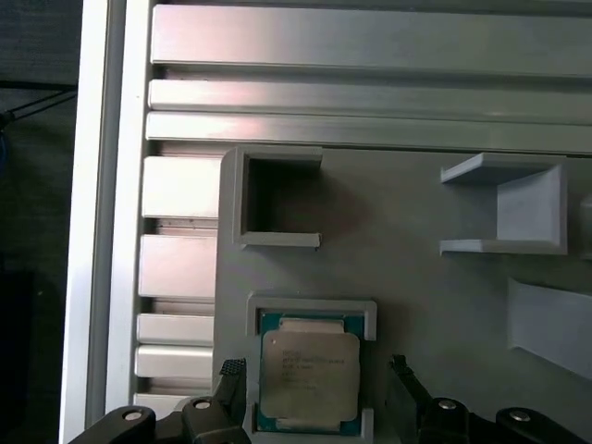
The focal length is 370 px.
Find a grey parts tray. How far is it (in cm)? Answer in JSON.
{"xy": [381, 207], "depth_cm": 17.4}
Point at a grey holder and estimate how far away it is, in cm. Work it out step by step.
Location: (531, 184)
Edge pixels: (503, 154), (503, 252)
Apparent size = 252 − 154 = 98 px
True size ≈ 3.7 cm
Depth = focal length × true size ÷ apparent size = 370 × 3.7 ÷ 98 = 14.0 cm
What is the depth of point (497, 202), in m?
0.173
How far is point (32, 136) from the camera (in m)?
1.038
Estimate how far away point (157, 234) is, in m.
0.182
